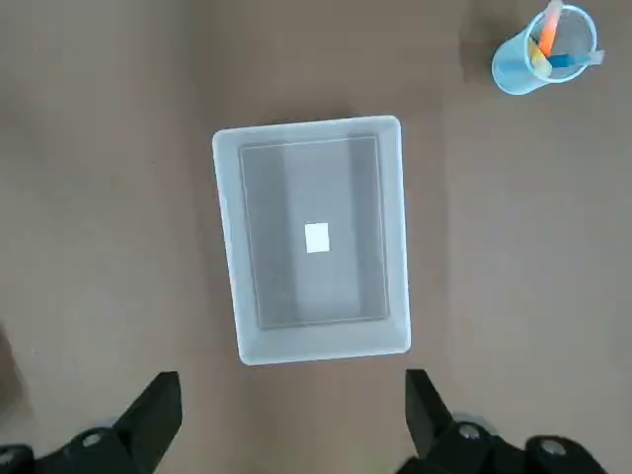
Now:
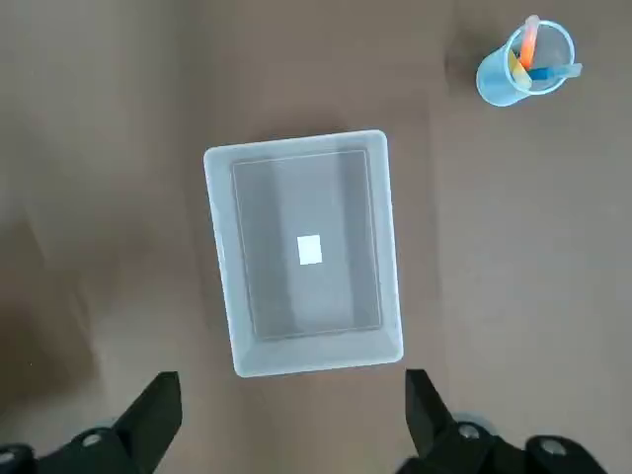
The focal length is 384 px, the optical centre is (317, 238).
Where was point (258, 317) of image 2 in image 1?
[263, 305]
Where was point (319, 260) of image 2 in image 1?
[326, 248]
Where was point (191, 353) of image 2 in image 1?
[194, 339]
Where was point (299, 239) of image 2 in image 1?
[307, 227]
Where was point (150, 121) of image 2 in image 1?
[157, 103]
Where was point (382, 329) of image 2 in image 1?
[389, 319]
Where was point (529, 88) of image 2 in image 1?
[549, 75]
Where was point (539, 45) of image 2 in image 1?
[560, 32]
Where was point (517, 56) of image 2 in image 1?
[537, 42]
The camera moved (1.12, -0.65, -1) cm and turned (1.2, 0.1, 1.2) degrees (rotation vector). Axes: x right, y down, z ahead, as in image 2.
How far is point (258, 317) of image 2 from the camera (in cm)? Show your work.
In image 1: (263, 305)
Lens distortion: small
Without the rotation = (263, 305) rotated by (-1.2, -0.1, -1.2) degrees = (264, 314)
Shift in x = 264 − 258 = 6 px, too small to triangulate
Depth by eye ≈ 63.5 cm
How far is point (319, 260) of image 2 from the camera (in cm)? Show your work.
In image 1: (326, 248)
Lens distortion: small
Without the rotation = (326, 248) rotated by (-1.2, -0.1, -1.2) degrees = (326, 256)
Shift in x = 326 − 319 = 7 px, too small to triangulate
Depth by eye ≈ 62.0 cm
